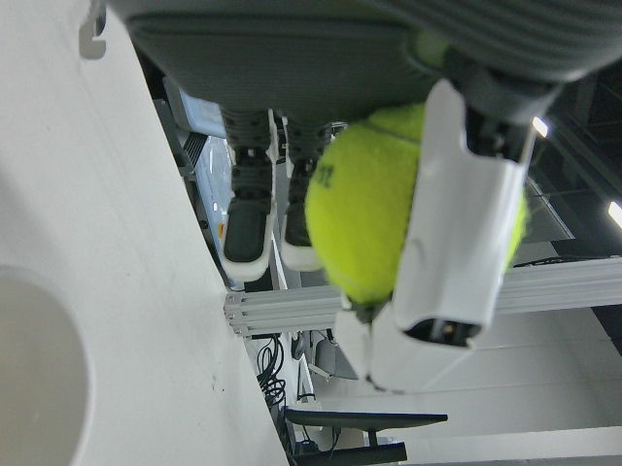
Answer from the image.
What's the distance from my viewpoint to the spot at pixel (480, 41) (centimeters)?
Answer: 6 cm.
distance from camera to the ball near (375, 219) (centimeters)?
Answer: Roughly 10 cm from the viewpoint.
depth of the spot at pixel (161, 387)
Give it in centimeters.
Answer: 48 cm.
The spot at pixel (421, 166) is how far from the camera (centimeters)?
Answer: 8 cm from the camera.
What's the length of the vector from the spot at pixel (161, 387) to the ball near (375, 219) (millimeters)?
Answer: Best guess: 448 mm.
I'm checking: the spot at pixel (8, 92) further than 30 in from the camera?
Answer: no
